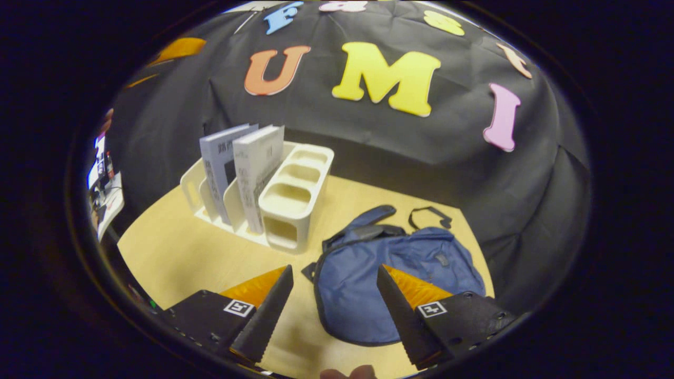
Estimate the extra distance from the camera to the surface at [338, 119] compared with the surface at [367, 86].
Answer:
around 11.7 cm
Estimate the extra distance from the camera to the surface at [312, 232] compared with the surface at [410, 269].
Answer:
around 11.8 cm
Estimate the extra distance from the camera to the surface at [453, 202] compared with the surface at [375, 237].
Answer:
around 23.3 cm
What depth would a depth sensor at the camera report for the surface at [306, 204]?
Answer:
around 34.4 cm
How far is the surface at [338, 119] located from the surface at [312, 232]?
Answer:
around 48.9 cm
